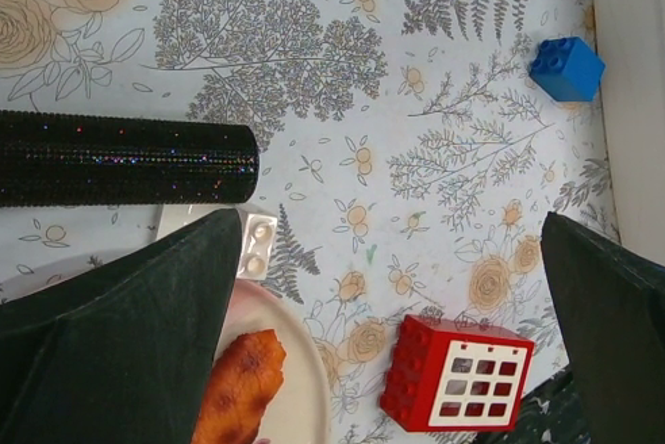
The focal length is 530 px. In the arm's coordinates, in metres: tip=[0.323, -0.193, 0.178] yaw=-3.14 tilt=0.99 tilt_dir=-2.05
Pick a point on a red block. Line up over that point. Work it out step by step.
Red block: at (456, 378)
Spot straight below the gripper: (247, 188)
Gap right in the picture ≈ 0.136 m
Gap up in the picture ≈ -0.128 m
Picture right, in the arm's axes = (cos(yaw), sin(yaw)) = (cos(-3.14), sin(-3.14)) = (-1.000, -0.002)
Picture up, in the arm's axes = (-sin(yaw), cos(yaw)) = (0.002, -1.000)
Move = gap right * picture right + gap up * picture up = 0.136 * (-1.000, -0.002) + (-0.128) * (0.002, -1.000) = (-0.136, 0.128) m
Goal = tip + move = (0.323, -0.193) + (-0.136, 0.128) = (0.187, -0.065) m
Length of the move = sqrt((-0.136)^2 + 0.128^2) = 0.187 m
Lined up already (within 0.02 m)? 0.187 >= 0.02, so no
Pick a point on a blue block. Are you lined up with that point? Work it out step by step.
Blue block: at (567, 68)
Spot straight below the gripper: (247, 188)
Gap right in the picture ≈ 0.226 m
Gap up in the picture ≈ 0.073 m
Picture right, in the arm's axes = (cos(yaw), sin(yaw)) = (cos(-3.14), sin(-3.14)) = (-1.000, -0.002)
Picture up, in the arm's axes = (-sin(yaw), cos(yaw)) = (0.002, -1.000)
Move = gap right * picture right + gap up * picture up = 0.226 * (-1.000, -0.002) + 0.073 * (0.002, -1.000) = (-0.226, -0.073) m
Goal = tip + move = (0.323, -0.193) + (-0.226, -0.073) = (0.097, -0.266) m
Length of the move = sqrt((-0.226)^2 + (-0.073)^2) = 0.237 m
Lined up (within 0.02 m)? 0.237 >= 0.02, so no
